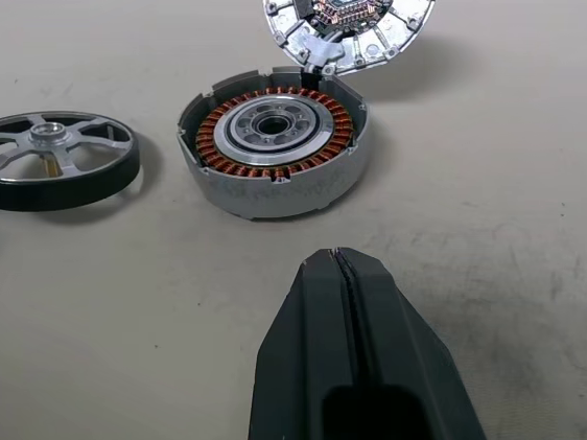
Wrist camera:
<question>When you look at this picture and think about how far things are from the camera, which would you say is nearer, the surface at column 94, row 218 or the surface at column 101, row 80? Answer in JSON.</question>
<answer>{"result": "surface at column 94, row 218"}</answer>
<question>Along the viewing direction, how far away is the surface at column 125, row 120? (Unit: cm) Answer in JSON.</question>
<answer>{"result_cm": 25.2}</answer>
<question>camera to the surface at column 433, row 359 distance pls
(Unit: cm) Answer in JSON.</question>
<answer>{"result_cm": 6.5}</answer>
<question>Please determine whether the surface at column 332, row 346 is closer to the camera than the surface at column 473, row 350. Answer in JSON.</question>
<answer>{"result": true}</answer>
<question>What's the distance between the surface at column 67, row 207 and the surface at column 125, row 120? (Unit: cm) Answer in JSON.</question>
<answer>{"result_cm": 8.6}</answer>
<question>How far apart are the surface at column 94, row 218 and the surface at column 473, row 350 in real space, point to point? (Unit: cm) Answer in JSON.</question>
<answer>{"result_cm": 17.5}</answer>
